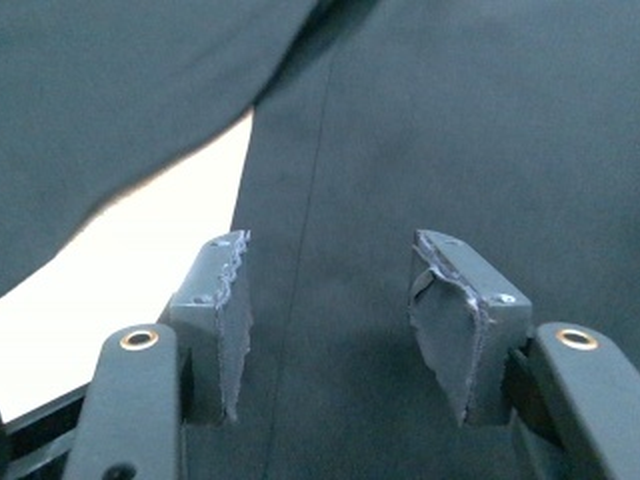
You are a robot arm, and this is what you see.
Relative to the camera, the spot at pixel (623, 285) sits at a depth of fifteen centimetres.
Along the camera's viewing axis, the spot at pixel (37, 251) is fifteen centimetres out.
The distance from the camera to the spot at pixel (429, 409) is thirteen centimetres.
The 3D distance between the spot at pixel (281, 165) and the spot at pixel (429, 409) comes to eleven centimetres.
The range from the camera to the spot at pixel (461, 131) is eighteen centimetres.
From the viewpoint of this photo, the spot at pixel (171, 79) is nineteen centimetres away.
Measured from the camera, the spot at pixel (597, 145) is seventeen centimetres away.
